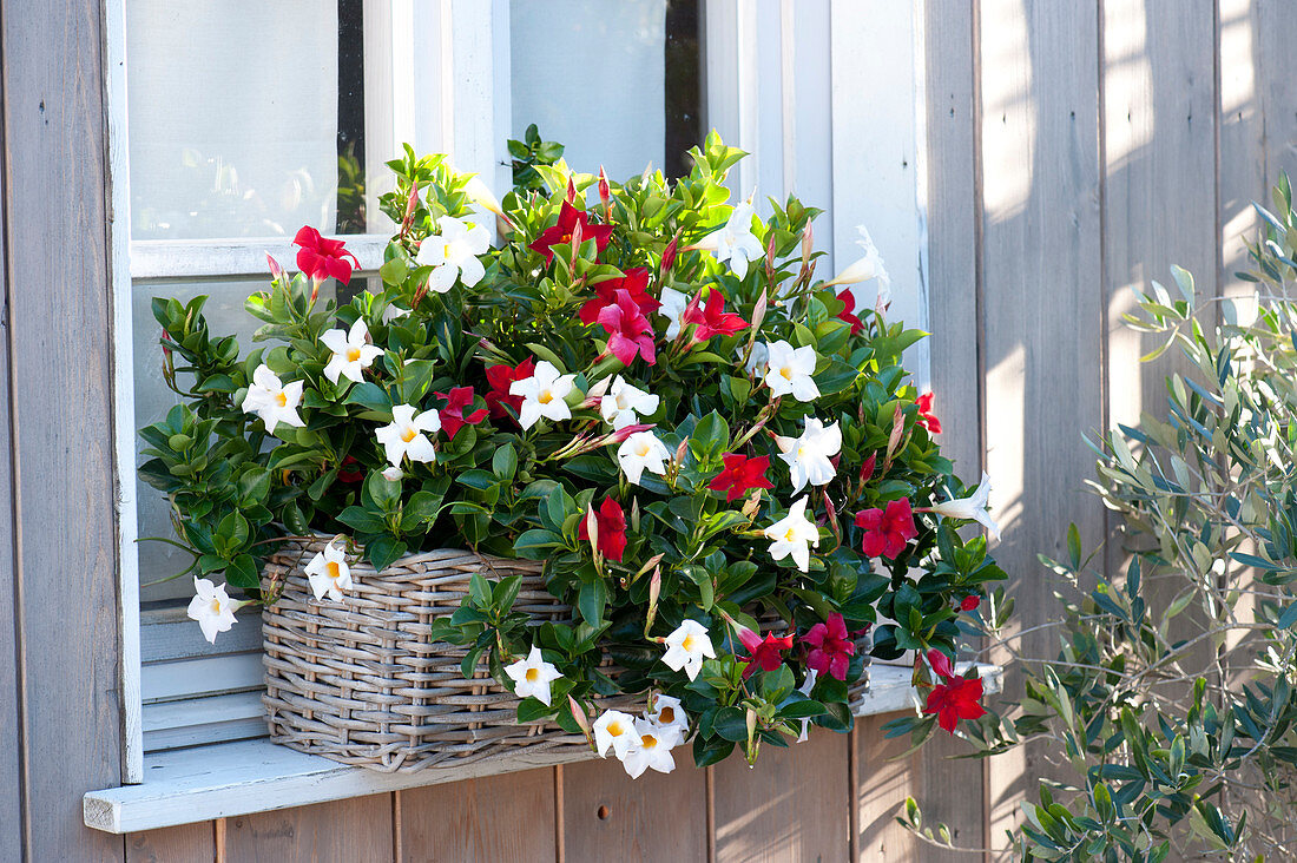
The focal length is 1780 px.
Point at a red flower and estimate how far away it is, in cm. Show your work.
Pixel: (568, 231)
Opposite edges: (527, 245), (610, 224)
Apparent size = √((610 − 527)² + (245 − 224)²) = 86 px
Physical size ≈ 7.7 cm
Depth = focal length × physical size / apparent size = 1780 × 7.7 / 86 = 159.4 cm
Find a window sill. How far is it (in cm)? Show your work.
Pixel: (328, 782)
Opposite edges: (89, 808), (996, 684)
Apparent size = √((996 − 89)² + (808 − 684)²) = 915 px
Physical size ≈ 82.8 cm
Depth = focal length × physical size / apparent size = 1780 × 82.8 / 915 = 161.1 cm
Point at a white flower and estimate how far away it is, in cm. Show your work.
Pixel: (735, 241)
Opposite edges: (730, 269), (746, 201)
Apparent size = √((746 − 730)² + (269 − 201)²) = 70 px
Physical size ≈ 6.6 cm
Depth = focal length × physical size / apparent size = 1780 × 6.6 / 70 = 167.8 cm
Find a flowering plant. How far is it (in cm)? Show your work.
Pixel: (597, 452)
Opposite edges: (169, 342), (993, 562)
Apparent size = √((993 − 169)² + (562 − 342)²) = 853 px
Physical size ≈ 77.0 cm
Depth = focal length × physical size / apparent size = 1780 × 77.0 / 853 = 160.7 cm
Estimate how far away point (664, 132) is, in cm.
212.4
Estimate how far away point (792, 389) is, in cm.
159.1
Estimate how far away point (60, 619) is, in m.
1.56
